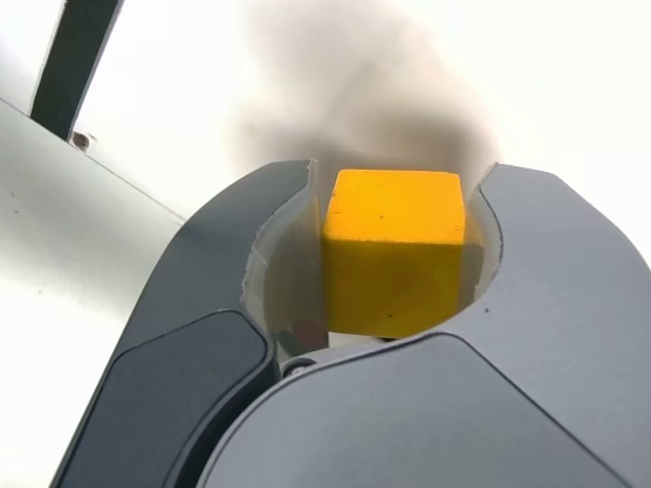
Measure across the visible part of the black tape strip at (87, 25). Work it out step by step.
True span ~ 2.0 cm
Opposite edges: (61, 16), (109, 33)
Span in pixels = sqrt((109 - 61)**2 + (33 - 16)**2) = 51 px
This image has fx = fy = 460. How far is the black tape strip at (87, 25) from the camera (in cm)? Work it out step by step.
Depth = focal length * true span / span in pixels = 460 * 2.0 / 51 = 18.0 cm
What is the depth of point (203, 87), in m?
0.189
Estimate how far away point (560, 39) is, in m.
0.159
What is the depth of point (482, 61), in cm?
16.7
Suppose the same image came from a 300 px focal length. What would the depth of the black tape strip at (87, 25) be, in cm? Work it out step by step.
Depth = focal length * true span / span in pixels = 300 * 2.0 / 51 = 11.8 cm
